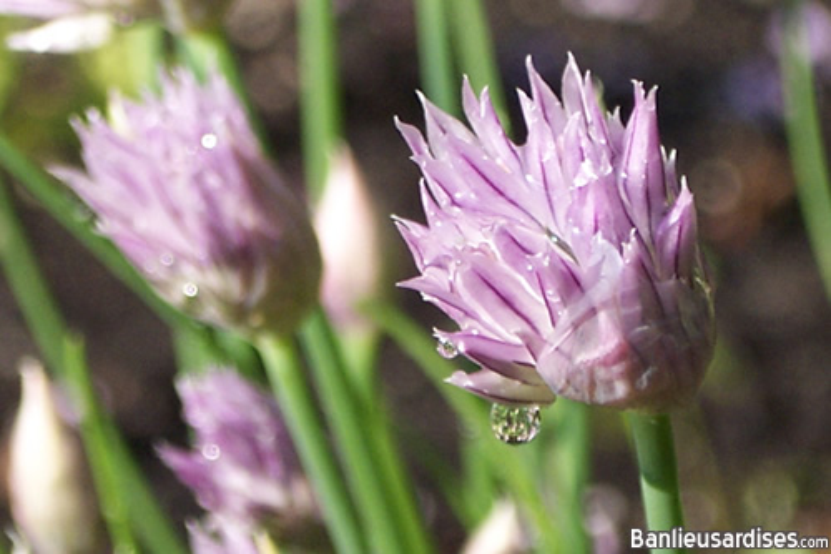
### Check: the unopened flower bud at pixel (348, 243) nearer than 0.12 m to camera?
no

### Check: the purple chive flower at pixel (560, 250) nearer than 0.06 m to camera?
no

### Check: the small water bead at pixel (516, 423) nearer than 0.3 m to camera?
yes

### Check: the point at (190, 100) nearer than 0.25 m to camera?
yes

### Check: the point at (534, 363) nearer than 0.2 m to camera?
yes

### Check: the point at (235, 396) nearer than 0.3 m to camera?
yes

